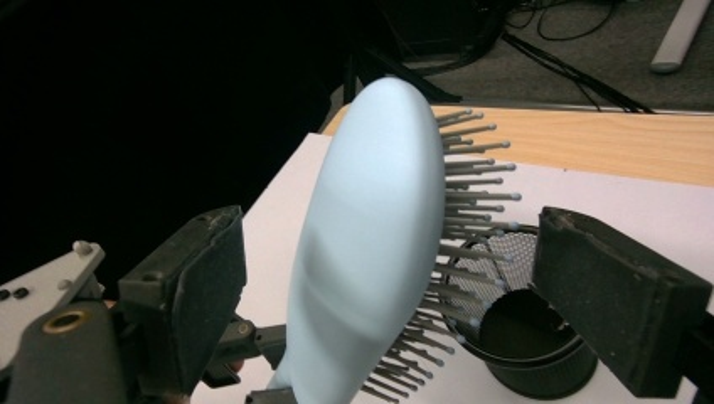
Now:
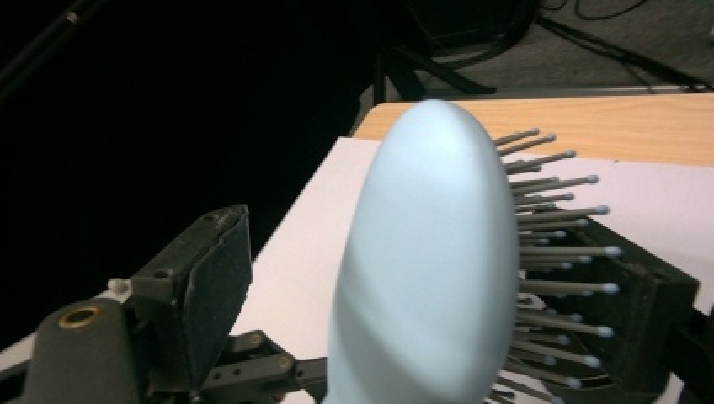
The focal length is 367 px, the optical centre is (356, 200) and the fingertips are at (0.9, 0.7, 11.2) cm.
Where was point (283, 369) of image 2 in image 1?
[243, 335]
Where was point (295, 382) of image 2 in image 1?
[254, 346]
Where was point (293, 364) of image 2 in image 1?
[253, 330]
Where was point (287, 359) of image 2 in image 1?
[246, 326]
